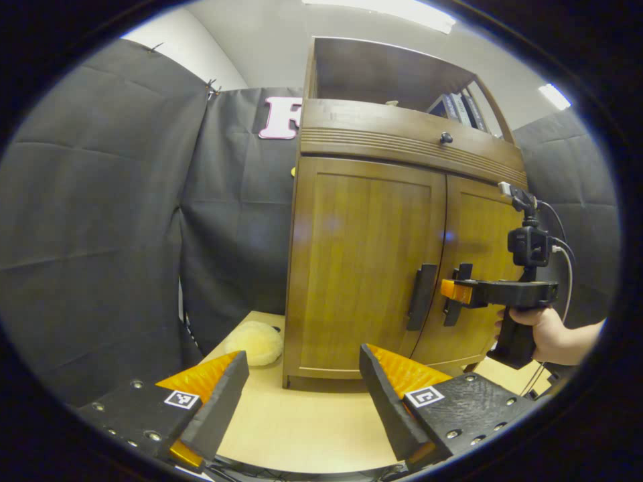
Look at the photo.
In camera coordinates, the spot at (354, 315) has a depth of 289 mm.
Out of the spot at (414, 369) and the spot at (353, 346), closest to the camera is the spot at (414, 369).
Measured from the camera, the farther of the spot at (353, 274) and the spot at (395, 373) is the spot at (353, 274).
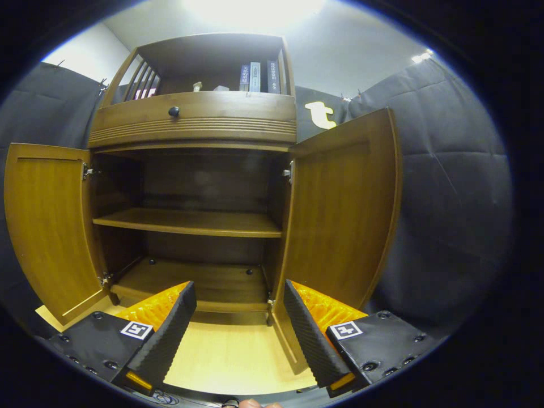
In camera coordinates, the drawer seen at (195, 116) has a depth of 336 mm.
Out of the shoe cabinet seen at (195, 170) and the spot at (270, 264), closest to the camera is the spot at (270, 264).
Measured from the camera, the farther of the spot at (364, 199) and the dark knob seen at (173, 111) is the dark knob seen at (173, 111).
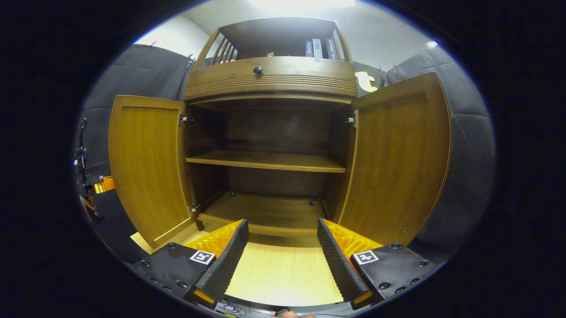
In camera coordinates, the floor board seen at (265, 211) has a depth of 592 mm.
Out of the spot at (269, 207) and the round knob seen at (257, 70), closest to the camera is the round knob seen at (257, 70).
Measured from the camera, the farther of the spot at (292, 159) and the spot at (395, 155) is the spot at (292, 159).
